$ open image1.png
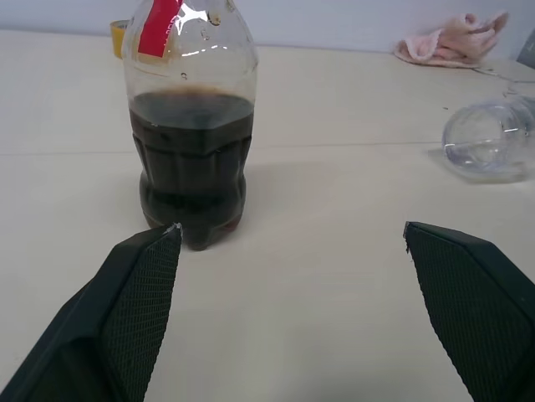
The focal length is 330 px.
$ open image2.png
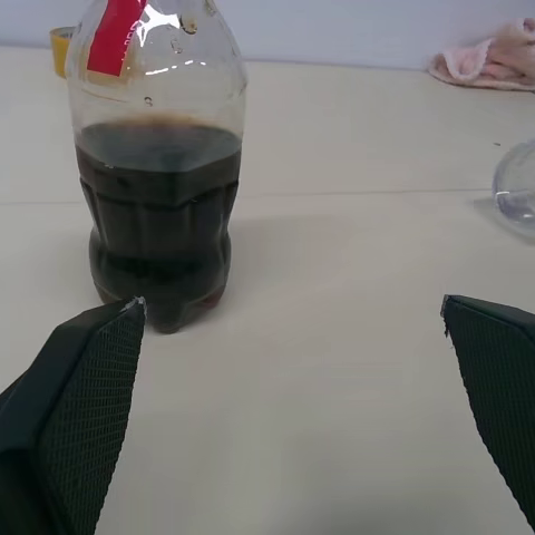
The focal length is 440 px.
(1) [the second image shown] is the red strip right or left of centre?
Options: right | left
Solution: left
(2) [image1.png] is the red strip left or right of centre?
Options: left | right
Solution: left
